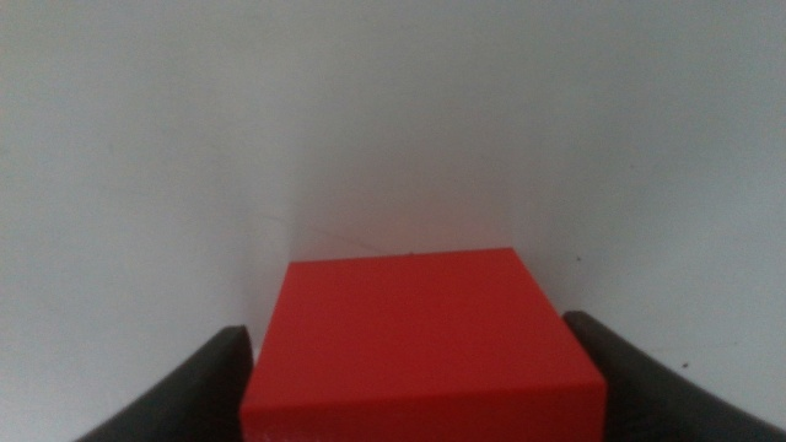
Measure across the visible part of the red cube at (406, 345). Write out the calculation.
Real span ≈ 5.3 cm
Edges: (263, 345), (579, 345)
Apparent span = 579 − 263 = 316 px
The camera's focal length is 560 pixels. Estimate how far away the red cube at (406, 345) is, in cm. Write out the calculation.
Depth = focal length × real span / apparent span = 560 × 5.3 / 316 = 9.4 cm
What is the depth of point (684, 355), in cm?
13.8
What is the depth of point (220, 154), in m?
0.11
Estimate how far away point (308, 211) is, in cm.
11.9
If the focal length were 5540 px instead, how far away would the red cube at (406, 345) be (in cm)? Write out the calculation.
Depth = focal length × real span / apparent span = 5540 × 5.3 / 316 = 92.9 cm
